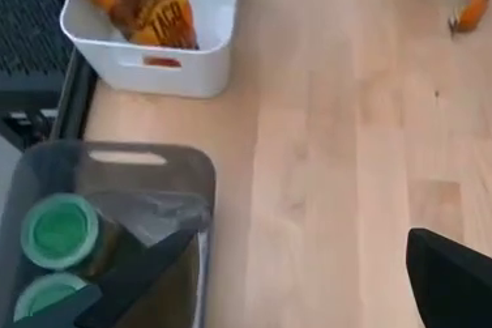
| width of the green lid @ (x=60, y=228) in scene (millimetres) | 44 |
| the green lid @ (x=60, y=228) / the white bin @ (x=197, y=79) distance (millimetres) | 180 |
